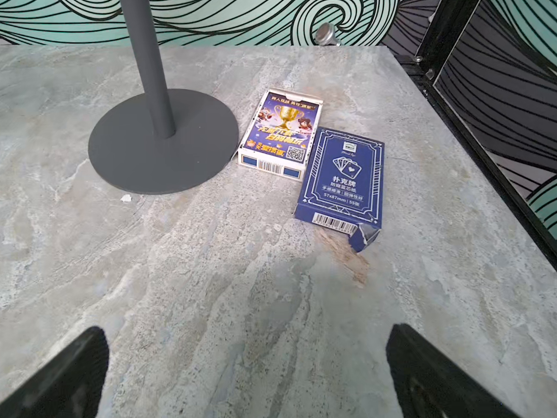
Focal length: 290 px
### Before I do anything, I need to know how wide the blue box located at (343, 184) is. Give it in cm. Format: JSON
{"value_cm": 6.0}

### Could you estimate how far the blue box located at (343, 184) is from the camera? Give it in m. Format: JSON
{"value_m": 0.228}

